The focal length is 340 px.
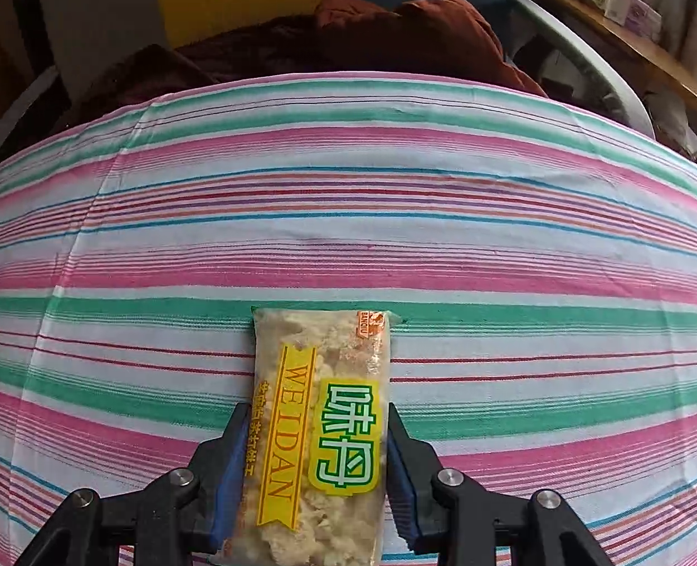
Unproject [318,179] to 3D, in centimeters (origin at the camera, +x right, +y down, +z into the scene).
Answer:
(-1.5, -5.5, 17.5)

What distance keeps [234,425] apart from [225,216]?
0.109 meters

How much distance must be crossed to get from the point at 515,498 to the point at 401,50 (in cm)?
32.5

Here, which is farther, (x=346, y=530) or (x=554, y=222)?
(x=554, y=222)

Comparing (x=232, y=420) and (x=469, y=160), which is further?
(x=469, y=160)

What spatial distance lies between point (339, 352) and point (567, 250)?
13.3cm

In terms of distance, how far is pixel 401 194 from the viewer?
0.169m

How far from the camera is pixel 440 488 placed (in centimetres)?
6.9

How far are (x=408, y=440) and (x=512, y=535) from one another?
0.136ft

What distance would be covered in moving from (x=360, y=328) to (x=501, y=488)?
84 mm

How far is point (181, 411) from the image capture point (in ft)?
0.391

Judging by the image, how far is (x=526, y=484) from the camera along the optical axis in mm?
104

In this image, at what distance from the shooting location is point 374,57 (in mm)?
282

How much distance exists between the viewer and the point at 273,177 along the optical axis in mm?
176

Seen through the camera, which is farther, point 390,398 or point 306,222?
point 306,222

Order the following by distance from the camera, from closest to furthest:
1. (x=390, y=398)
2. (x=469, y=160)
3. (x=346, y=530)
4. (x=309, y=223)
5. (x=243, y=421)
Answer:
1. (x=346, y=530)
2. (x=243, y=421)
3. (x=390, y=398)
4. (x=309, y=223)
5. (x=469, y=160)

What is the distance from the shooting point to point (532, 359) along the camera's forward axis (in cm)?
12.8

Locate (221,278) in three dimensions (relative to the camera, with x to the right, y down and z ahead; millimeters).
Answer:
(-57, -3, 148)

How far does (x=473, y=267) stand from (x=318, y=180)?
3.51 inches

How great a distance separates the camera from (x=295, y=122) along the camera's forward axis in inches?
7.84

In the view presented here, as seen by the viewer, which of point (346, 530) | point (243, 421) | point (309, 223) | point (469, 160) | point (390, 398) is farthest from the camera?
point (469, 160)

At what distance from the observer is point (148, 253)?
0.511 feet

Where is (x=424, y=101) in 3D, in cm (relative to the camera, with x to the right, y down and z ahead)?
(5.5, -12.6, 21.0)
